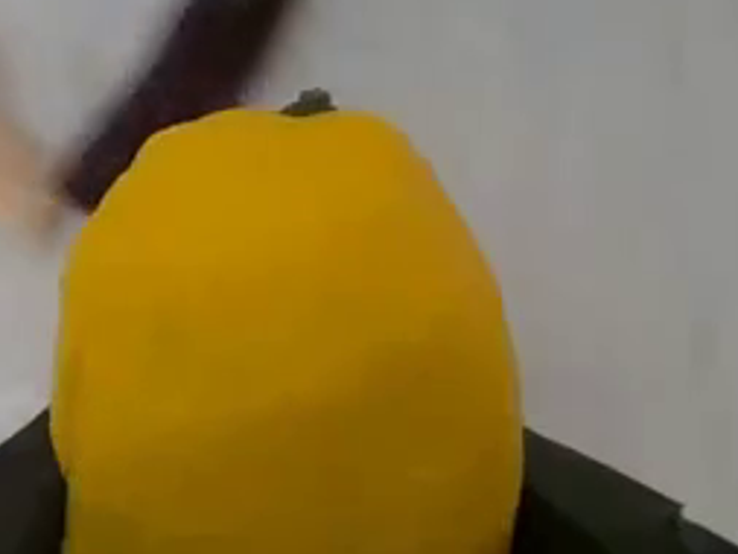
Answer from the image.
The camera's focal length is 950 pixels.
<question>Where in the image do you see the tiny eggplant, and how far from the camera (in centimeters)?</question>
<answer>(191, 39), 15.0 cm</answer>
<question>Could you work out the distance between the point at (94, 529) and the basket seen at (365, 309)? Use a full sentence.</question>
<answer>I can't find the basket in this picture.</answer>
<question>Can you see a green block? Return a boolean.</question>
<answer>False</answer>
